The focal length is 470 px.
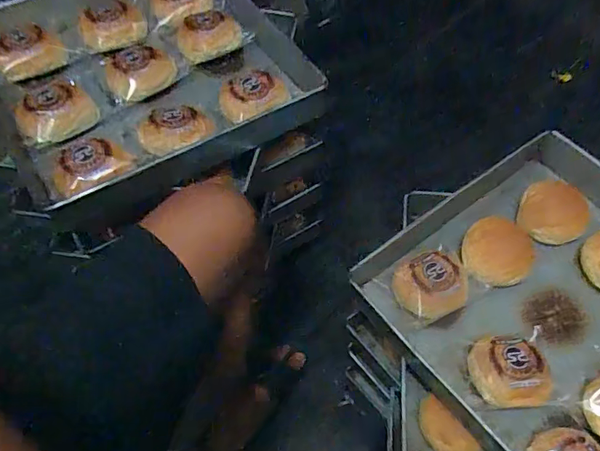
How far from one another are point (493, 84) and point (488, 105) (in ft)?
0.136

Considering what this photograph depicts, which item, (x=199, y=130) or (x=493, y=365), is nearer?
(x=493, y=365)

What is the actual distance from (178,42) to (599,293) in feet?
2.419

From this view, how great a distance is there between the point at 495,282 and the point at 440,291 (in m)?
0.091

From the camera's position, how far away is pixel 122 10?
80.6 centimetres

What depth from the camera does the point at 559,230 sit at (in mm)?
638

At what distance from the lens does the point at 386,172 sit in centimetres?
87.4

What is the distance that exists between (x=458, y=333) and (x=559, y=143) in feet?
1.191

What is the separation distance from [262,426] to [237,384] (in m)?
0.098

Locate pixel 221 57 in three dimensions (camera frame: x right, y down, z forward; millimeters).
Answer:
(-118, -261, 792)

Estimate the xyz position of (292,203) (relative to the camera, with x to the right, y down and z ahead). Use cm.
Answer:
(-1.0, -3.7, 87.9)

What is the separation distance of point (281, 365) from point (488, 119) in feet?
1.972

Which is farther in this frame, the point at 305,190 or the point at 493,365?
the point at 305,190

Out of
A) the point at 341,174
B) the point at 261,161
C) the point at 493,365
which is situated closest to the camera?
the point at 493,365

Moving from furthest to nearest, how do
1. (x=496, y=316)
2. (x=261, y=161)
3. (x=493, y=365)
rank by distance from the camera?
(x=261, y=161) → (x=496, y=316) → (x=493, y=365)

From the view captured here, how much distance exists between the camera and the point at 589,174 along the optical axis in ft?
2.452

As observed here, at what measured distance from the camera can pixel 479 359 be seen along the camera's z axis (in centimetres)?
51.9

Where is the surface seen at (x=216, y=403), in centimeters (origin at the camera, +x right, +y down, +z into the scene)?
(-16.4, 36.0, 92.7)

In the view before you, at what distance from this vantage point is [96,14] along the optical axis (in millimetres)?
806

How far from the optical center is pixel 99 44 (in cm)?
81.1

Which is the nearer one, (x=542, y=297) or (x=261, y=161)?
(x=542, y=297)

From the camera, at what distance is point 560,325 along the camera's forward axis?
0.580 metres

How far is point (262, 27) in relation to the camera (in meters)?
0.804
